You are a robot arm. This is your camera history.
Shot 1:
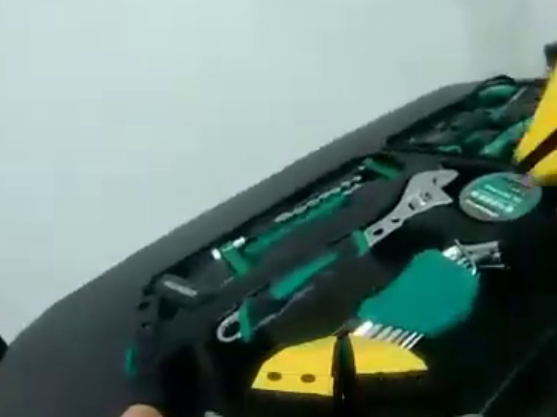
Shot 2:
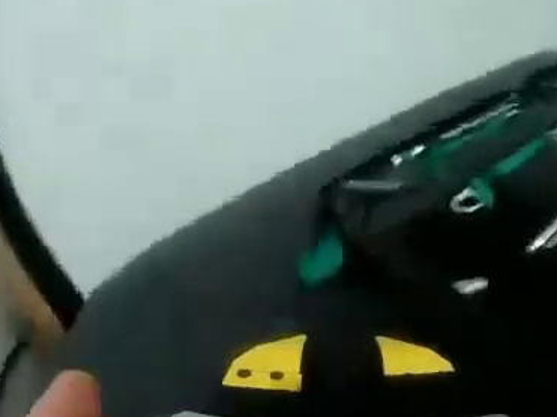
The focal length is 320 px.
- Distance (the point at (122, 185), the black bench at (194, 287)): 29.8 centimetres
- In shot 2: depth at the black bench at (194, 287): 31.8 centimetres
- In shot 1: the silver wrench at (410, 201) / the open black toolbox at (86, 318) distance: 41.6 centimetres
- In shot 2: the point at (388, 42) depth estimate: 50.3 centimetres
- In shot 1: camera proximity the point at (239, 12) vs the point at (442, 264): the point at (442, 264)
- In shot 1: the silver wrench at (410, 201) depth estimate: 21.1 centimetres
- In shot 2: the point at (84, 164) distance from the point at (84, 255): 17.4 centimetres
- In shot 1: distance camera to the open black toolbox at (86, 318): 35.4 centimetres
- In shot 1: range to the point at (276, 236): 26.2 centimetres
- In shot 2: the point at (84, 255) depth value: 53.5 centimetres
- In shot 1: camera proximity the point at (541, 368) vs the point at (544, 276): the point at (541, 368)
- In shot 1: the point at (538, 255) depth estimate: 11.0 centimetres
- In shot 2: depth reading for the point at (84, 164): 48.9 centimetres
